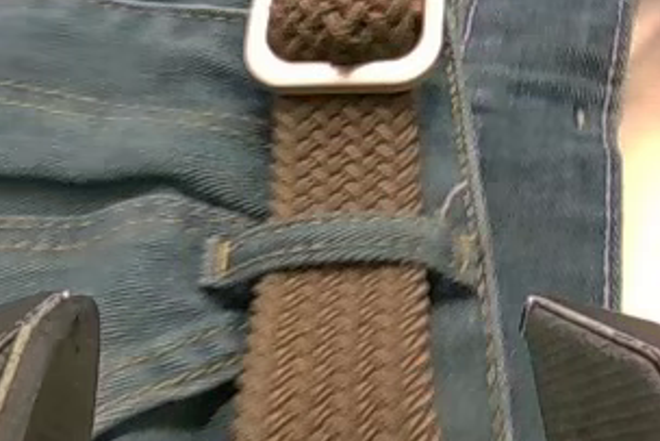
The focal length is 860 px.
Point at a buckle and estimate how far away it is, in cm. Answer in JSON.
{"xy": [400, 72], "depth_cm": 19.2}
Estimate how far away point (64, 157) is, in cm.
21.9
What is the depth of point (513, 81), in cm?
22.7
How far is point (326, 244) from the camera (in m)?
0.176
